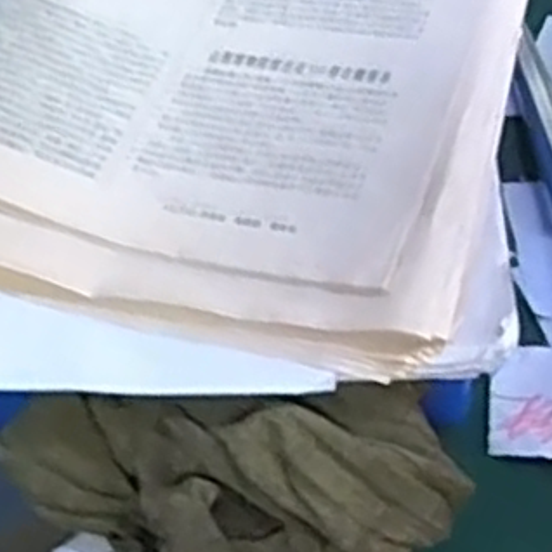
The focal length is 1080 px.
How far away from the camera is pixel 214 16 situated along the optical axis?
1.384ft

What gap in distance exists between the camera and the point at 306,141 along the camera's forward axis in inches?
14.81

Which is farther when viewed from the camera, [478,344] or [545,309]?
[545,309]

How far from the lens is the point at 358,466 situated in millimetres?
330

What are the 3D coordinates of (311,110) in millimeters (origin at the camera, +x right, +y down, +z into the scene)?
(13, -59, 384)

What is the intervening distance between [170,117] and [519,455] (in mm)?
179

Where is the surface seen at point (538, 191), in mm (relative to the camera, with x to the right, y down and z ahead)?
(119, -38, 478)

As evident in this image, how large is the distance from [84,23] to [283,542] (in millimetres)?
210

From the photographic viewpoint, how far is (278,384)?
1.097 feet

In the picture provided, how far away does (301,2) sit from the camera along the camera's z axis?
0.417 meters

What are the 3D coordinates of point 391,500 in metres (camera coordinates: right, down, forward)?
(0.036, 0.069, 0.334)

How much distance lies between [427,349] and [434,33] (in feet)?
0.427

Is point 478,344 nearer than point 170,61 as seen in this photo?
Yes

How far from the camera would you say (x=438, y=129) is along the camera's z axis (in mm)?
369

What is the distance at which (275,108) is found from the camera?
15.31 inches

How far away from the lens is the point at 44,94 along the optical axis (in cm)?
39.7

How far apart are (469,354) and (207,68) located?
0.153 meters

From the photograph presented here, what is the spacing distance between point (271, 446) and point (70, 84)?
157mm

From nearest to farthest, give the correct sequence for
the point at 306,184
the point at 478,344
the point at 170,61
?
the point at 478,344 → the point at 306,184 → the point at 170,61

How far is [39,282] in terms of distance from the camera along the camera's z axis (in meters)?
0.357

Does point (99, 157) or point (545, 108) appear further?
point (545, 108)

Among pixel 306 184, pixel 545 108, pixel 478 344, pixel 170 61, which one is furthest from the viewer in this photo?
pixel 545 108

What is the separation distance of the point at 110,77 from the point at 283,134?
72 mm
